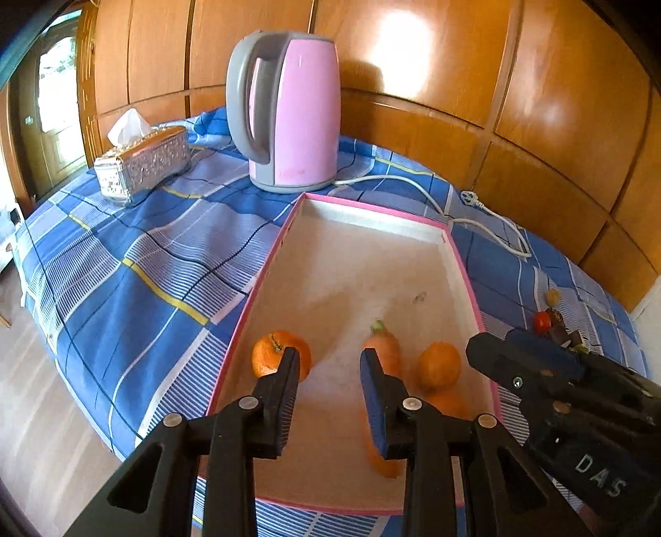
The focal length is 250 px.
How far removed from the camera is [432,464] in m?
0.051

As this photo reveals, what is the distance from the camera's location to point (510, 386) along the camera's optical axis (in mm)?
83

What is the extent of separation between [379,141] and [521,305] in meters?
0.402

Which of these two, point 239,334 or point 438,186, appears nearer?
point 239,334

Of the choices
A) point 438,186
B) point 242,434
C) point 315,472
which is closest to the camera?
point 242,434

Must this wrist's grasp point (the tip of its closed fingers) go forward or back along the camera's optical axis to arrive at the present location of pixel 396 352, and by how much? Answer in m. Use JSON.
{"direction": "forward", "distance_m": 0.046}

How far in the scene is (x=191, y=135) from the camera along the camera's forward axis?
532mm

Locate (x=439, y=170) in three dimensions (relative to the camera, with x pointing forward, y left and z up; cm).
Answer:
(44.4, -22.8, 24.1)

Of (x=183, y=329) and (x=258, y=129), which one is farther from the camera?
(x=258, y=129)

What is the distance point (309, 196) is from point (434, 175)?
0.295m

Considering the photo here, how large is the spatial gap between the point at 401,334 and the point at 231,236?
20.7 centimetres

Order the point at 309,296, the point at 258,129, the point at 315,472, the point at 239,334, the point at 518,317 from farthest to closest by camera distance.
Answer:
the point at 258,129
the point at 518,317
the point at 309,296
the point at 239,334
the point at 315,472

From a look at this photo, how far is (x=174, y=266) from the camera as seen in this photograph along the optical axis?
22.5cm

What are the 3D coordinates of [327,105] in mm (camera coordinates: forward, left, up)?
(279, 1, 247)

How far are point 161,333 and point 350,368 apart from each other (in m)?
0.154

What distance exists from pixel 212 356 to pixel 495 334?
10.66 inches

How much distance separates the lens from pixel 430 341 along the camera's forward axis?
205mm

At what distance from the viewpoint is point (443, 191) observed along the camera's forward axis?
1.372ft

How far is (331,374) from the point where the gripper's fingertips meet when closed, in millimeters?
51

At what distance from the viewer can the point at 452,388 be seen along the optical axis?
0.163 meters

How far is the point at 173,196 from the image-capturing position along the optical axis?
340 millimetres

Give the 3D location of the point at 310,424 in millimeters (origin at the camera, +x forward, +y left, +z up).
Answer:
(146, 11, -88)

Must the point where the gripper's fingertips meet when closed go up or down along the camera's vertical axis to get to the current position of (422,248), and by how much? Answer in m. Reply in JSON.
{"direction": "up", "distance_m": 0.083}

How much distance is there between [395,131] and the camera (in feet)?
1.395

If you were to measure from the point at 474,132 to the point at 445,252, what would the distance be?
0.313 meters

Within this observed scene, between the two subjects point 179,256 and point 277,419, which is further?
point 179,256

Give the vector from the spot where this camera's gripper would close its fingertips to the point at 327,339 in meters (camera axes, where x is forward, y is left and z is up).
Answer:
(0.063, 0.001, -0.005)
